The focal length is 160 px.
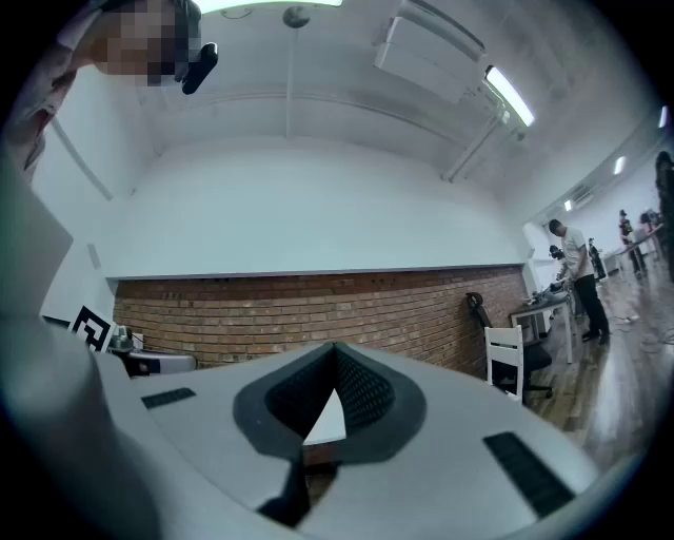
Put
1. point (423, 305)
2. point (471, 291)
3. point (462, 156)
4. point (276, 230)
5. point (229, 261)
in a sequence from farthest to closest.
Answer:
point (462, 156) > point (471, 291) > point (423, 305) > point (276, 230) > point (229, 261)

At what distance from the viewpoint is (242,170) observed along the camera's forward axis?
3.884ft

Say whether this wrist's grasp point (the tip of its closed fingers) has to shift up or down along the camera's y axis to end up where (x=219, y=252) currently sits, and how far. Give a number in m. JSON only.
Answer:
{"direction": "up", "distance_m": 0.149}

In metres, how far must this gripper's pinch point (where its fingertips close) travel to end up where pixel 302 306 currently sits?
0.977

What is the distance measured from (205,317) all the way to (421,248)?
5.650 ft

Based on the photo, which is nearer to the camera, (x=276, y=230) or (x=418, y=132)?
(x=276, y=230)

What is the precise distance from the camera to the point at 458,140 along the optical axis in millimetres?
1624

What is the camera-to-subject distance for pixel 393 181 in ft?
5.069

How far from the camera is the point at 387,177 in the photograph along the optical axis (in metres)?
1.550

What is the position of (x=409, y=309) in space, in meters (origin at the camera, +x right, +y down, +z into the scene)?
(0.562, 0.337, 1.184)

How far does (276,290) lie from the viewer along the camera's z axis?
1.033 m

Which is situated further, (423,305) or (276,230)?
(423,305)

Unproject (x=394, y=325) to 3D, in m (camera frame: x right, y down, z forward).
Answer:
(0.416, 0.433, 1.110)

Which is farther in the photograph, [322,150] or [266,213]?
[322,150]

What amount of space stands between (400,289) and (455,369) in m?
0.889

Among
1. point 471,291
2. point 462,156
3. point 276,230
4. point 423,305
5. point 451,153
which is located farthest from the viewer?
point 451,153

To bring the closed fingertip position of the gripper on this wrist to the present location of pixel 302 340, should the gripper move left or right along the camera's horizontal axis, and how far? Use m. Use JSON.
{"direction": "left", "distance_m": 0.221}

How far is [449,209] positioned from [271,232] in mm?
1940

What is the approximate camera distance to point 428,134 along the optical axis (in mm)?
1600

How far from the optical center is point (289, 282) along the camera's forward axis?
3.525 ft

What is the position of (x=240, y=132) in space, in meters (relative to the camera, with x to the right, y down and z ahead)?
(-1.111, -1.531, 1.307)

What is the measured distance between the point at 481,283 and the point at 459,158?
166.5cm

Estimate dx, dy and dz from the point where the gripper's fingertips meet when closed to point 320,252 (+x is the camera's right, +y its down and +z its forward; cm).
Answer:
(-11.2, -15.1, 94.3)

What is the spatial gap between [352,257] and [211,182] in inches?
54.32

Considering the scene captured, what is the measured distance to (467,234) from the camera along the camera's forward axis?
1.528 meters

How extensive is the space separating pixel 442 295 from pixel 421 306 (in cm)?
29.0

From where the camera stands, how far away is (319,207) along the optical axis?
119.4 centimetres
